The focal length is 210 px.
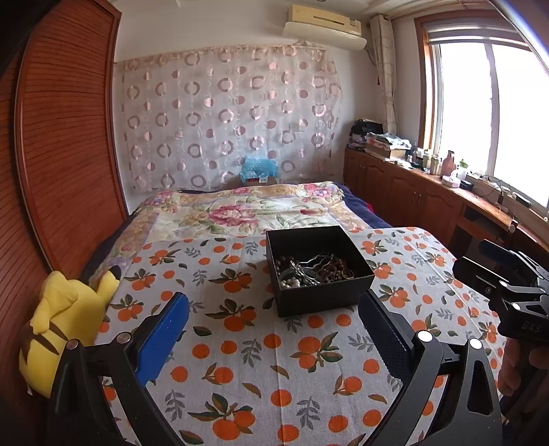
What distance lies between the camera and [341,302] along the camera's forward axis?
264 millimetres

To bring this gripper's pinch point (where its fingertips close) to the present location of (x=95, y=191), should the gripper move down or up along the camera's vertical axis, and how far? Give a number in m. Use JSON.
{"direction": "up", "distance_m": 0.250}

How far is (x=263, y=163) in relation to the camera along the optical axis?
2057 millimetres

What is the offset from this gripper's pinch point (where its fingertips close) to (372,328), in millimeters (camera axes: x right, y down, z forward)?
(50, 13, -40)

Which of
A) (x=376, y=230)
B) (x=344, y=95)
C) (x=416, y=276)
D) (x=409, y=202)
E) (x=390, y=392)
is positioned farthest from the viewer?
(x=344, y=95)

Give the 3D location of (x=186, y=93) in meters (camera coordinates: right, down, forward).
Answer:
(-0.831, -1.324, 1.554)

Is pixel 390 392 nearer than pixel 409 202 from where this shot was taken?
Yes

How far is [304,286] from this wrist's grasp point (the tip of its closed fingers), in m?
0.112

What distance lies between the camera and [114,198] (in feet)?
3.182

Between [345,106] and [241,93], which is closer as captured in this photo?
[241,93]

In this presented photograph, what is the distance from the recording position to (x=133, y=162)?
1736mm

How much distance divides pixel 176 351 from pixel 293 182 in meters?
2.135

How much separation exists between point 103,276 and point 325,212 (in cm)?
112.6

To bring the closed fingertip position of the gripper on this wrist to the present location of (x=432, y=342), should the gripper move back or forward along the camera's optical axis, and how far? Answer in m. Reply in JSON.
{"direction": "back", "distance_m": 0.075}

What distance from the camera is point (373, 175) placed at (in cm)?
178.3

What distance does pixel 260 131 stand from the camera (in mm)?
1934

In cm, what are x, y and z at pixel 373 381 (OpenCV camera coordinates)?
(11.2, 16.7, 17.5)

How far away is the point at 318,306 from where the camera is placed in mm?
260

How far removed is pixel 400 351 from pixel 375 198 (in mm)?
2002

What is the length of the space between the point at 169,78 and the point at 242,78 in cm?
71.3

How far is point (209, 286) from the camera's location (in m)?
0.305

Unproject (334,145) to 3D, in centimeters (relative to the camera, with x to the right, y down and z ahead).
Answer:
(65.4, -96.2, 210.7)

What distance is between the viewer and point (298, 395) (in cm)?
17.1

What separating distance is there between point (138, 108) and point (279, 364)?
230.5cm

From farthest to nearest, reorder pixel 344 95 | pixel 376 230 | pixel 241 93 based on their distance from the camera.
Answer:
pixel 344 95, pixel 241 93, pixel 376 230

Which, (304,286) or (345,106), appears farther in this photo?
(345,106)

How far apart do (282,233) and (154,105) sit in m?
2.071
